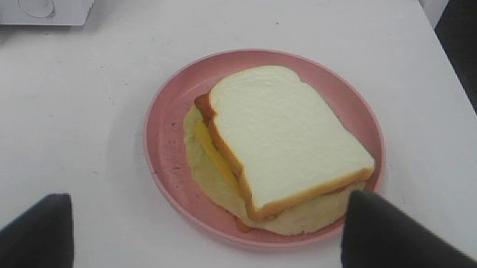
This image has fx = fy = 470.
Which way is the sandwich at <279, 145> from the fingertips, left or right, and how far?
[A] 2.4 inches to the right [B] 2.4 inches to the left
[A]
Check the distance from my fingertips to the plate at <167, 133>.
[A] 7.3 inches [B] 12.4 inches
[B]
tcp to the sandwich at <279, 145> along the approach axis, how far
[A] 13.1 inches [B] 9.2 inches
[B]
